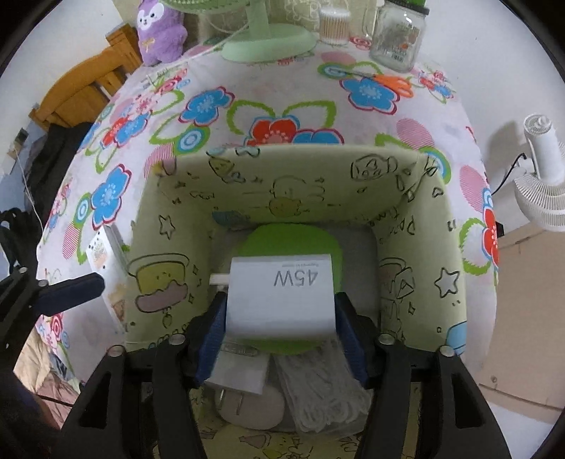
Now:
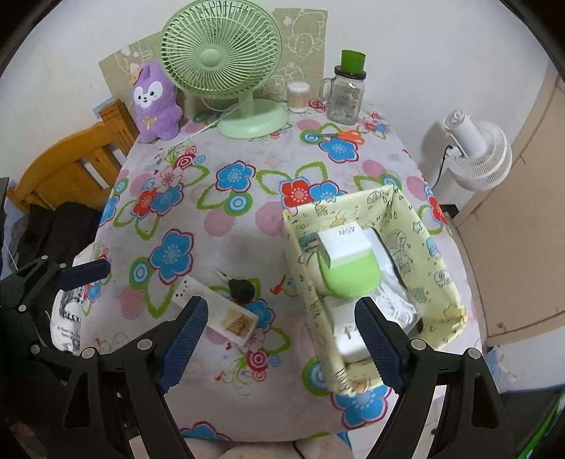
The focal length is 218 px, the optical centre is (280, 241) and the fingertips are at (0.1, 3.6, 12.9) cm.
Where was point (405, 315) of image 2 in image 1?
[342, 410]
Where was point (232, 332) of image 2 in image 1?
[115, 312]
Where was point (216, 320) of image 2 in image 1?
[107, 292]
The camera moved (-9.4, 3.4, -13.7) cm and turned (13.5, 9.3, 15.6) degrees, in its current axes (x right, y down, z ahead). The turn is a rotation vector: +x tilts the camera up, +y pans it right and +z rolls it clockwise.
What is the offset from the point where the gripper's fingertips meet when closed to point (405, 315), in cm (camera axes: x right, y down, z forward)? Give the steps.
Same point in image 1: (342, 410)
Lens distortion: too large to triangulate
Depth by eye ≈ 23.0 cm
Right of the camera ≈ 15.7 cm
Down from the camera ≈ 9.3 cm
From the fingertips = (right, down, depth) − fingertips = (15.7, 9.3, 23.0) − (0.1, 3.6, 12.9) = (15.6, 5.7, 10.1) cm
Would closing now pinch that exact spot? no
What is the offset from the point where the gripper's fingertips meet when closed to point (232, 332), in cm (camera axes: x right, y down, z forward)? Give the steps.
Same point in image 1: (115, 312)
Lens distortion: too large to triangulate
Depth by eye ≈ 24.5 cm
Right of the camera ≈ -5.9 cm
Down from the camera ≈ 11.0 cm
From the fingertips = (right, down, depth) − fingertips = (-5.9, 11.0, 24.5) − (0.1, 3.6, 12.9) = (-6.0, 7.4, 11.6) cm
Would closing now pinch that exact spot? no
